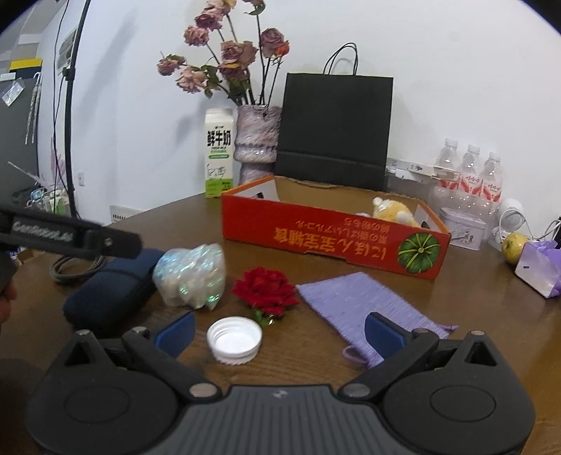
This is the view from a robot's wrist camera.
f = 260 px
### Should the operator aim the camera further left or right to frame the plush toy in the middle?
Right

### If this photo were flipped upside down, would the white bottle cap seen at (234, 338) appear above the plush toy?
Yes

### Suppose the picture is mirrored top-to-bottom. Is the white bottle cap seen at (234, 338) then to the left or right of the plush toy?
Left

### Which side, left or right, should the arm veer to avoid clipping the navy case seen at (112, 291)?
Right

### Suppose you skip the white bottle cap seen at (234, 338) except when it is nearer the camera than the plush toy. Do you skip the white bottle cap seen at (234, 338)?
No

